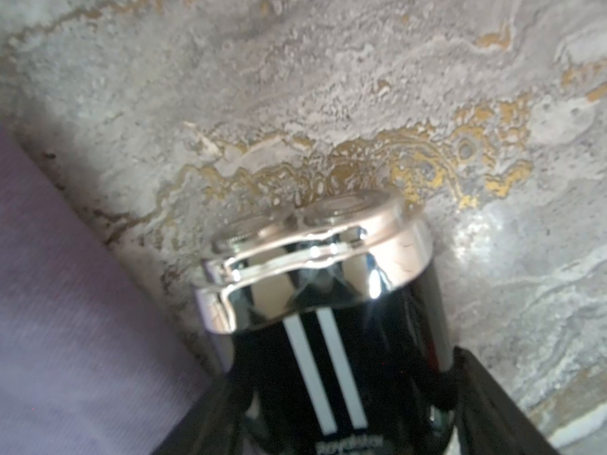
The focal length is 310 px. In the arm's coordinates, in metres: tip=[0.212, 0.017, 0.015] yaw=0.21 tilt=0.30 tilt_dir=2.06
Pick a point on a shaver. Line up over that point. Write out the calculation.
Shaver: at (346, 386)
Spot straight below the gripper: (343, 369)
Gap right in the image ≈ 0.003 m
Gap up in the image ≈ 0.018 m (as if seen from straight overhead; perspective puts the point's pixel below the landing spot)
Image right, in the arm's axes = (cos(yaw), sin(yaw)) = (cos(0.21), sin(0.21)) = (0.978, 0.208)
Image up, in the arm's axes = (-sin(yaw), cos(yaw)) = (-0.208, 0.978)
Move = gap right * image right + gap up * image up = 0.003 * (0.978, 0.208) + 0.018 * (-0.208, 0.978) = (-0.001, 0.018) m
New position = tip + move = (0.212, 0.017) + (-0.001, 0.018) = (0.211, 0.035) m
Distance to move = sqrt((-0.001)^2 + 0.018^2) = 0.018 m
Lined up before moving (within 0.02 m)? 0.018 < 0.02, so yes
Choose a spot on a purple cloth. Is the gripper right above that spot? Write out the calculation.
Purple cloth: at (65, 376)
Spot straight below the gripper: (343, 369)
Gap right in the image ≈ -0.077 m
Gap up in the image ≈ 0.005 m (as if seen from straight overhead; perspective puts the point's pixel below the landing spot)
Image right, in the arm's axes = (cos(yaw), sin(yaw)) = (cos(0.21), sin(0.21)) = (0.978, 0.208)
Image up, in the arm's axes = (-sin(yaw), cos(yaw)) = (-0.208, 0.978)
Move = gap right * image right + gap up * image up = -0.077 * (0.978, 0.208) + 0.005 * (-0.208, 0.978) = (-0.076, -0.011) m
New position = tip + move = (0.212, 0.017) + (-0.076, -0.011) = (0.136, 0.006) m
Distance to move = sqrt((-0.076)^2 + (-0.011)^2) = 0.077 m
Lined up (within 0.02 m)? 0.077 >= 0.02, so no
